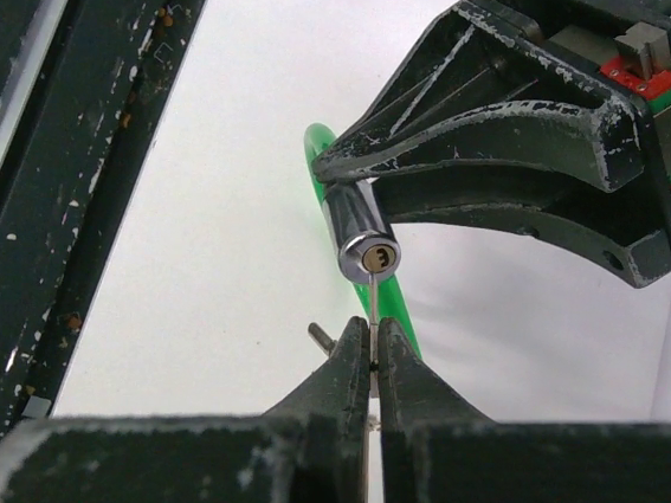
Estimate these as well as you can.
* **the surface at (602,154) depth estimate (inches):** 4.3
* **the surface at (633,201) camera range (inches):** 5.2
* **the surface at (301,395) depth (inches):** 3.6
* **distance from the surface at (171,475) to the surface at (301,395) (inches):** 2.3
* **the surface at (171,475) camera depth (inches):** 1.3
